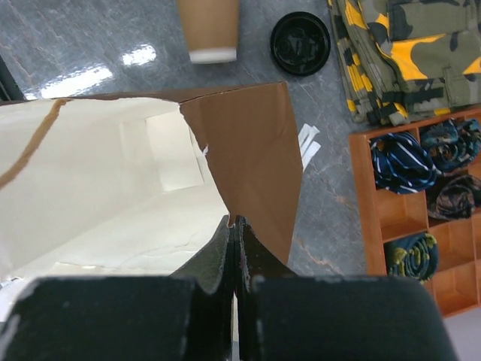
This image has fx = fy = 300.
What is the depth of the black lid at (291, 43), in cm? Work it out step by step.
Real size ≈ 8.8 cm
Endpoints: (270, 43), (330, 43)
Size in the image = 330 - 270 = 60 px
Distance = focal length × real size / size in the image = 300 × 8.8 / 60 = 44.0 cm
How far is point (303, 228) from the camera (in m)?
0.489
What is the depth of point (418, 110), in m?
0.427
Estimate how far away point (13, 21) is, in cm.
37.8
